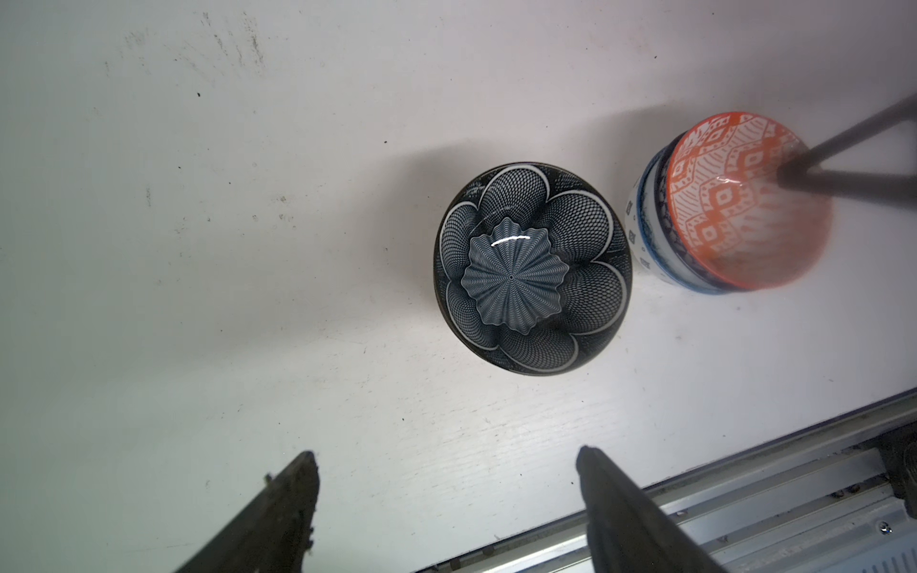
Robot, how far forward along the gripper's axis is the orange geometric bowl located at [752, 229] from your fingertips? 17.3 cm.
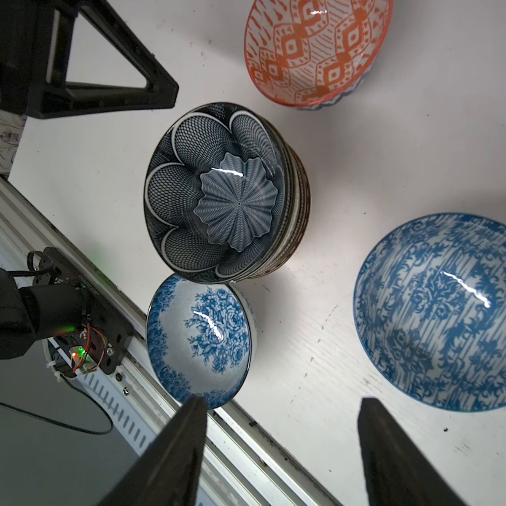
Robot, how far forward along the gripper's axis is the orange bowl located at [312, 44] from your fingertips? 25.3 cm.
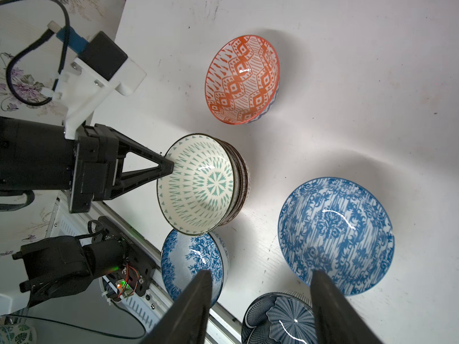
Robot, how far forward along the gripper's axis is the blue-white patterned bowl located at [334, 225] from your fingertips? 13.3 cm.
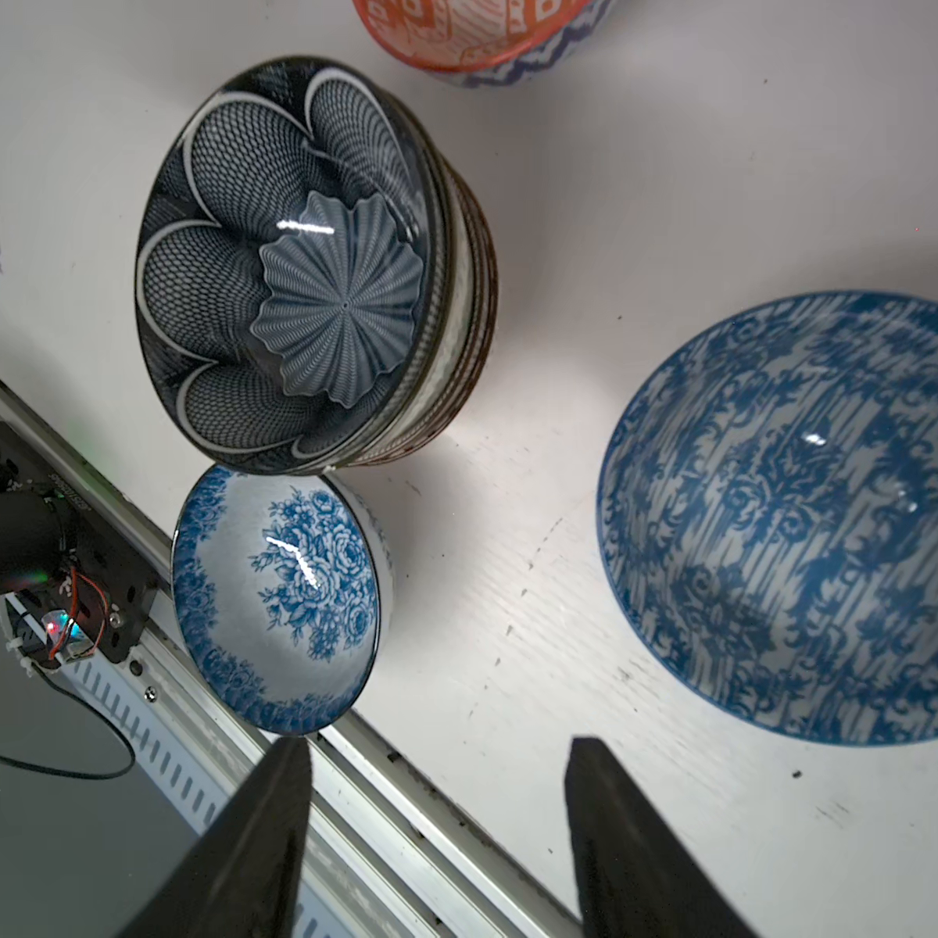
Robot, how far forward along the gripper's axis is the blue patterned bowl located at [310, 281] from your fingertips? 14.7 cm.
